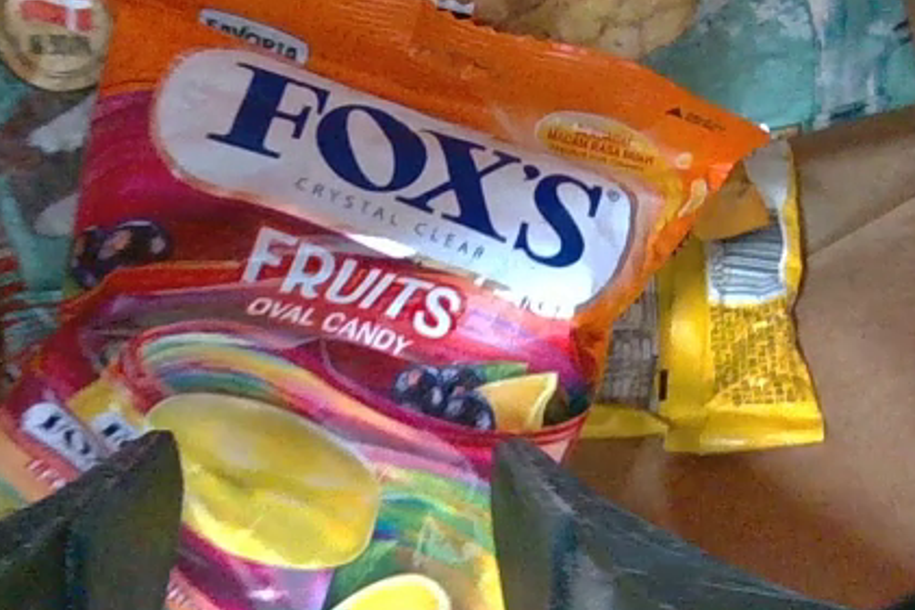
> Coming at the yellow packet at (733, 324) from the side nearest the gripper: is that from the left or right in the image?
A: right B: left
B
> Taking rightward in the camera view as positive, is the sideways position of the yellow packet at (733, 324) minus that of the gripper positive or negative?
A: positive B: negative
A
